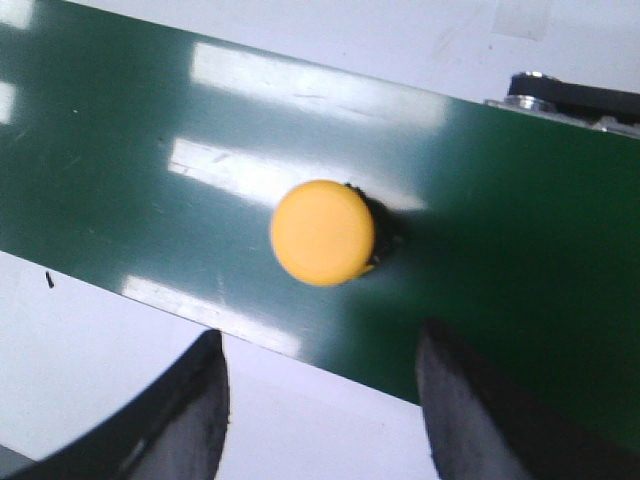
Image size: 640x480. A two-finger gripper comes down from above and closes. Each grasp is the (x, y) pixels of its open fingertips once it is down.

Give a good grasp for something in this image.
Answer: [[325, 160], [337, 300]]

